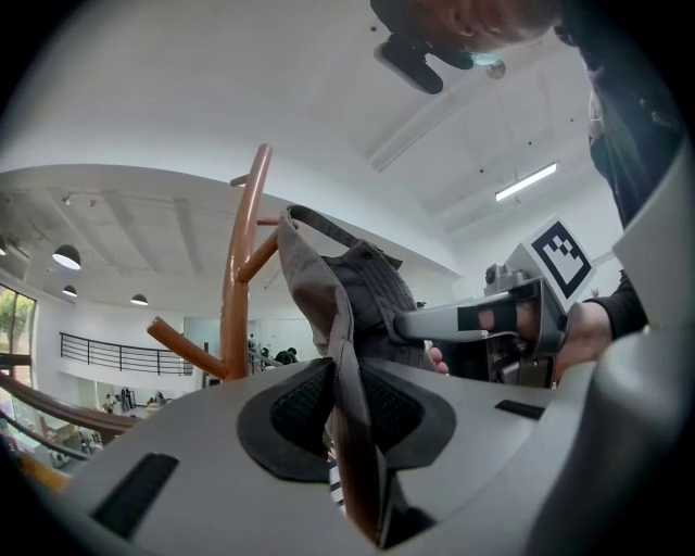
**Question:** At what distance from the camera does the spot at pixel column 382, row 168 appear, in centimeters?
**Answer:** 199.0 cm.

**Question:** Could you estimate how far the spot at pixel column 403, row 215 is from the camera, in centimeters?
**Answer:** 205.4 cm.

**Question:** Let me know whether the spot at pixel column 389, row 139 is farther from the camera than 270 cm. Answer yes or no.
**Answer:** No.

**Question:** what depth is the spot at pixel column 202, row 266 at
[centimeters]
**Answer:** 380.0 cm.

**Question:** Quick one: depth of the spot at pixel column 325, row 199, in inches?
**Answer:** 46.1 in.

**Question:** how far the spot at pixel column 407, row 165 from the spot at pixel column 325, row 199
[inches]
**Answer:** 68.7 in.

